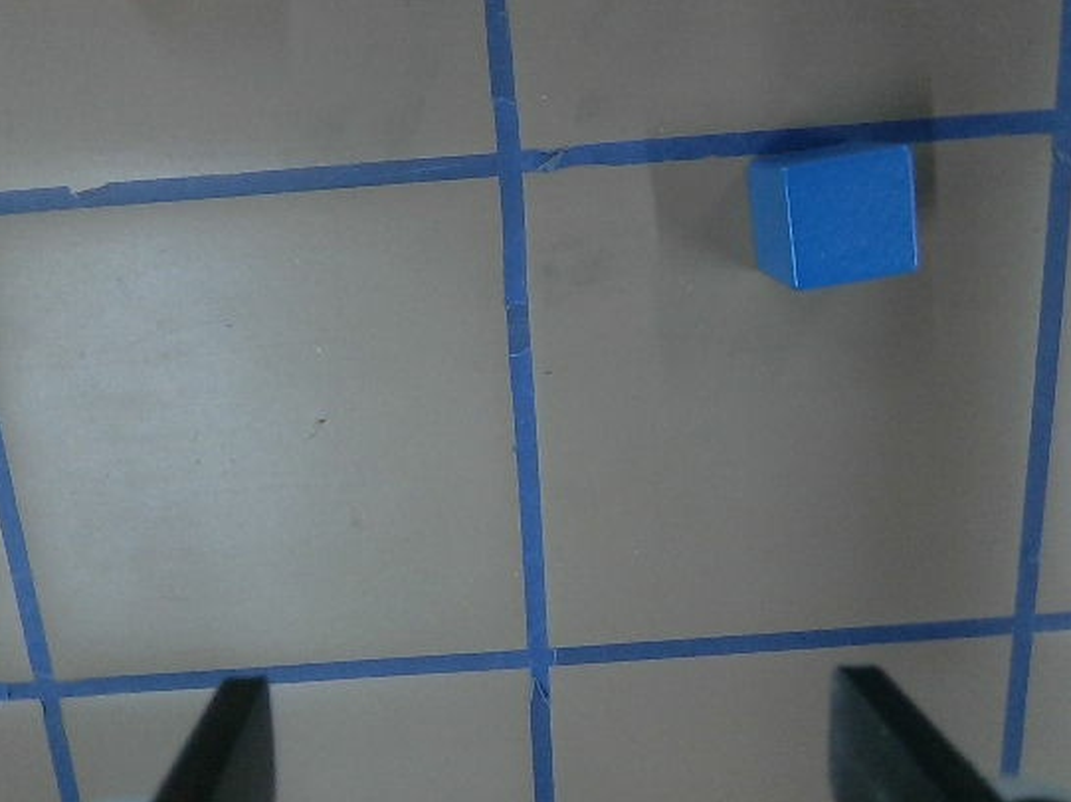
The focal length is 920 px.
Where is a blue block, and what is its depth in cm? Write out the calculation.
Position in the image: (832, 210)
Opposite edges: (752, 224), (914, 209)
Apparent size = √((914 − 752)² + (224 − 209)²) = 163 px
True size ≈ 6.3 cm
Distance = focal length × true size / apparent size = 920 × 6.3 / 163 = 35.6 cm
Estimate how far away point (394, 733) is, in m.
0.461
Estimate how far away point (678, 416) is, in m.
0.419
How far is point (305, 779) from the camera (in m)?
0.467
